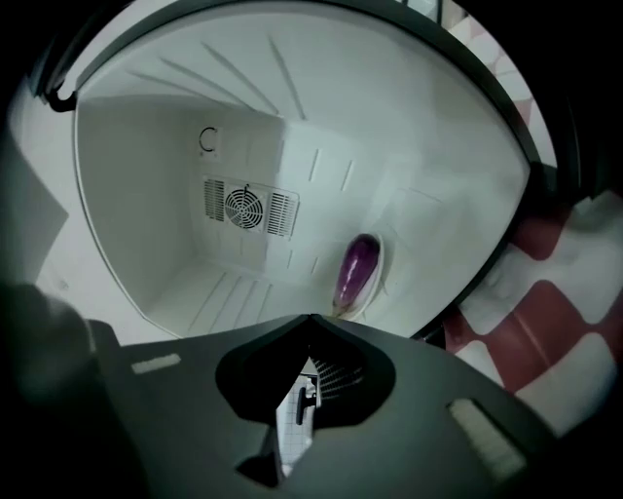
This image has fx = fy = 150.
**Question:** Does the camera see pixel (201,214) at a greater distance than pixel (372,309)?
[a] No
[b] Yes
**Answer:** [b]

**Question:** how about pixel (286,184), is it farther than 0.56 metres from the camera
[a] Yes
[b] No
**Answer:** [b]

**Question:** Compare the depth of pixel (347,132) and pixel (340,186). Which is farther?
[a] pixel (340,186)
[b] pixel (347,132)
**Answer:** [a]

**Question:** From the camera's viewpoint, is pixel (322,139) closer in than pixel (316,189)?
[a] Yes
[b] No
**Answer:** [a]

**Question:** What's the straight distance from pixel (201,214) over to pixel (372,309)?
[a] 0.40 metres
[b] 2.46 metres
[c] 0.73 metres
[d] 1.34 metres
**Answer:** [a]

